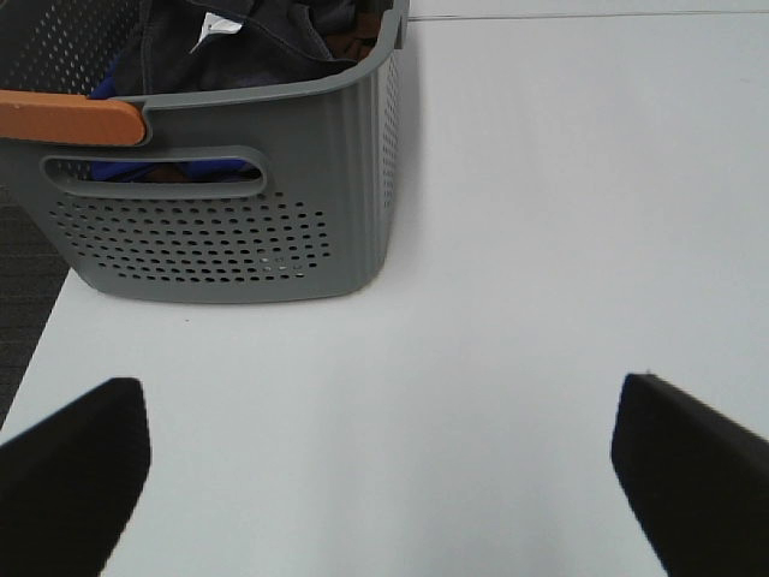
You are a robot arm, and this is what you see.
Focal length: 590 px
**Question:** please estimate depth for the dark towel located at x=270, y=47
**Answer:** Estimated at 43.2cm.

**Question:** Determine the axial distance between the fingertips and the grey basket located at x=240, y=241.
**Answer:** That'd be 25.1cm.

**Question:** The dark towel located at x=270, y=47 — how much sideways and how much up or down to line up?
**Answer:** 7.5cm left and 6.5cm up should do it.

**Question:** Estimate how far the grey basket located at x=240, y=241 sits to the left or right of the gripper tips.
**Answer:** That's 8.5cm left.

